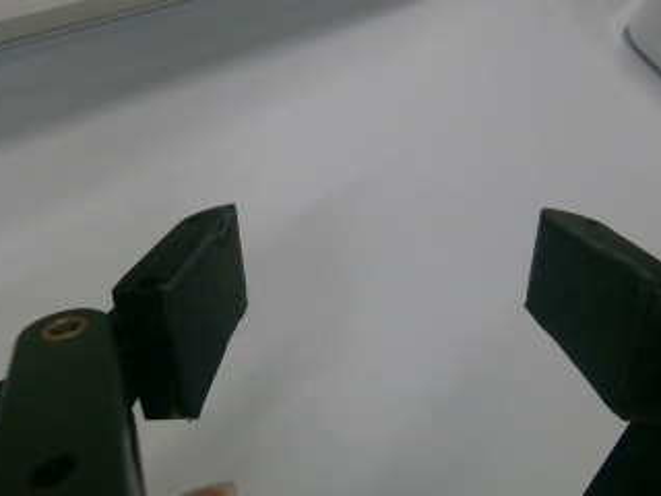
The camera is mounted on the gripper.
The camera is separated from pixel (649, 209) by 258 millimetres.
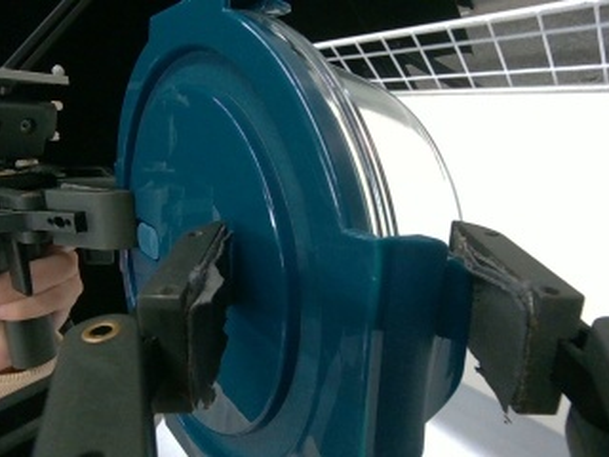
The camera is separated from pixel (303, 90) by 79 millimetres.
